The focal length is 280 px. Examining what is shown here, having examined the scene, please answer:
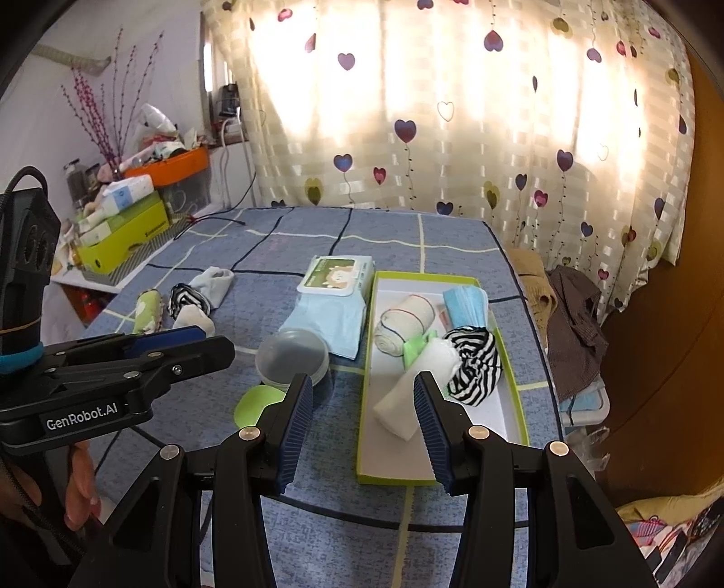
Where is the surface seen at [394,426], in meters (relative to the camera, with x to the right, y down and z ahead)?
(0.031, 0.110, 0.239)

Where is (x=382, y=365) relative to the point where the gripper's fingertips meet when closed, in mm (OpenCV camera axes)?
(23, 28, 178)

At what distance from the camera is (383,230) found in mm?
576

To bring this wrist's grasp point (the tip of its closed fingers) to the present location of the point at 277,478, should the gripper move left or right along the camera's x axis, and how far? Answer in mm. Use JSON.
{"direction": "left", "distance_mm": 25}

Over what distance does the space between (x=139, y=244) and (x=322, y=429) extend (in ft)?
2.342

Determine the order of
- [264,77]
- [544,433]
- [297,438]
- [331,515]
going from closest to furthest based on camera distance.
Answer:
[297,438] < [331,515] < [544,433] < [264,77]

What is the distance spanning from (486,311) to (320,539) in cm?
29.8

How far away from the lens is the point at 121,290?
1.428 ft

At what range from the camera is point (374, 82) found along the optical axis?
20.84 inches

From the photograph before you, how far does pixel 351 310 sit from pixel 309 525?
217 mm

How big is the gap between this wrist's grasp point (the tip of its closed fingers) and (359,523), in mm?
151

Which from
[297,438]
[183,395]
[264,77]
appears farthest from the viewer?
[264,77]

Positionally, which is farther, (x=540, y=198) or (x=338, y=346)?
(x=540, y=198)

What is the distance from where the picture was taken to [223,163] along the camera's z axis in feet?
2.441

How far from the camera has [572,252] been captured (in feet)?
2.329

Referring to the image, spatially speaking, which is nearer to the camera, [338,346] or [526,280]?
[338,346]

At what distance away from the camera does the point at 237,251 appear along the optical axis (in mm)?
521

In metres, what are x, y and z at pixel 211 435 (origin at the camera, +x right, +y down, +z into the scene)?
(-0.155, 0.133, 0.236)

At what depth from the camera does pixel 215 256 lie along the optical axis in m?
0.513

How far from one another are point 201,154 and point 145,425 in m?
0.804

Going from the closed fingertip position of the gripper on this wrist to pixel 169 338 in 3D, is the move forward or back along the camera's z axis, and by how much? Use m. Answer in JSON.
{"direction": "forward", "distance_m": 0.022}

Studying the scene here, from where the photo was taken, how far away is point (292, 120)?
582 millimetres

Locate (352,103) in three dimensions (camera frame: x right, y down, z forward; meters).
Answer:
(-0.022, -0.505, 0.556)

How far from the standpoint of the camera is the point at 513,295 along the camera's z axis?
0.388 meters

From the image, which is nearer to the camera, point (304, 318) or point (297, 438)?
point (297, 438)

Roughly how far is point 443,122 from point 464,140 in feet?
0.243

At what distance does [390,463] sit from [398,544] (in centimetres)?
7.9
